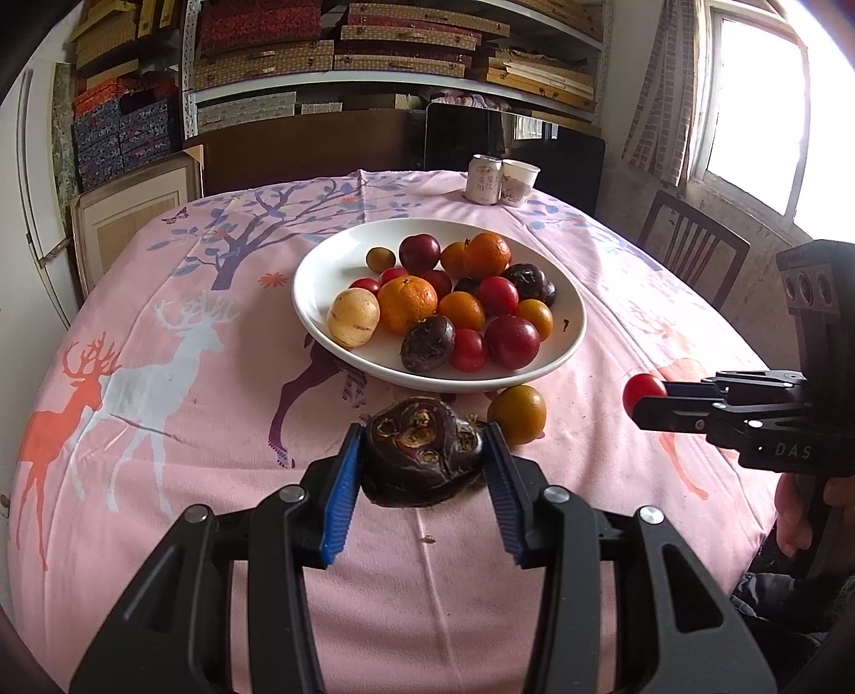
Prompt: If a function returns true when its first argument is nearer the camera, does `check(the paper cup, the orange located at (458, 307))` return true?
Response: no

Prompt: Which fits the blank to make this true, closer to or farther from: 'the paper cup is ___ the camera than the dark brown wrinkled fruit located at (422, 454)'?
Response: farther from

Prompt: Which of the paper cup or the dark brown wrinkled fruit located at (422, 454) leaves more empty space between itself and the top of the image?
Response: the dark brown wrinkled fruit

